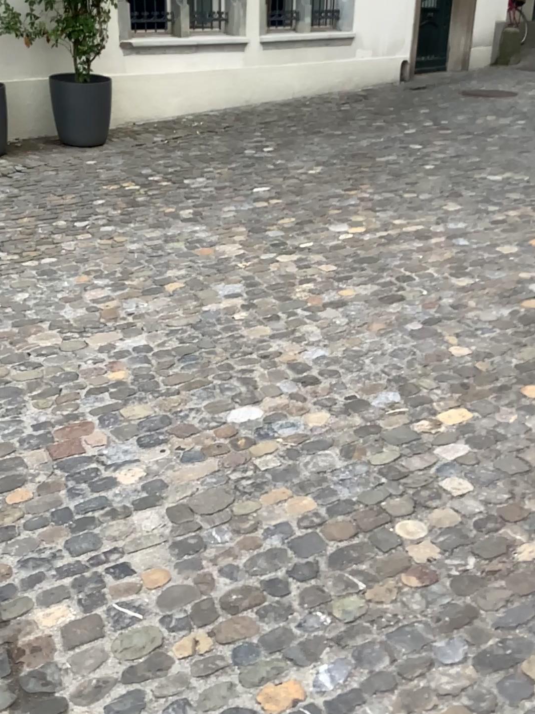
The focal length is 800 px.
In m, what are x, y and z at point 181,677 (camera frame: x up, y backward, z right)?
(-0.75, -1.85, -0.20)

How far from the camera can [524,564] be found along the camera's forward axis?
2172mm

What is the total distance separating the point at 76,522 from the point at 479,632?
117 centimetres

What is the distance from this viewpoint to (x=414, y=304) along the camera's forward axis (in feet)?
12.5

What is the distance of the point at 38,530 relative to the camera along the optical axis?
7.64 ft

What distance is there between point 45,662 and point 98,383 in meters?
1.38

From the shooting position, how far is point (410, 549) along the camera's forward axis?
2243mm

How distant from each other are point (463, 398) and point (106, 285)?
188 centimetres

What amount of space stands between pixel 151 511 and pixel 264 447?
483 mm

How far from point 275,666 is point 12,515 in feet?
3.20

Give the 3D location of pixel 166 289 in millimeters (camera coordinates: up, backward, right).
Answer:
(333, -3942, -499)

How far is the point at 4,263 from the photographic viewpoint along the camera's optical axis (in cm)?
424

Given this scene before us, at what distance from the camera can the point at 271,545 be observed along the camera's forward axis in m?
2.27

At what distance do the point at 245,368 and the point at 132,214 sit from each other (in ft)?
6.85

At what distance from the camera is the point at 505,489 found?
249cm

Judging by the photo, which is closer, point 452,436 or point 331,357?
point 452,436

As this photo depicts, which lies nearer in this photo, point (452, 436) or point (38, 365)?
point (452, 436)

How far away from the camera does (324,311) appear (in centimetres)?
373

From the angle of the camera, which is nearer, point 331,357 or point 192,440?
point 192,440

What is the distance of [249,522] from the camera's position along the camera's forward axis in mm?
2358

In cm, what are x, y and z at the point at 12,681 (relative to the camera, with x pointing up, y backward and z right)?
(-75, -184, -59)
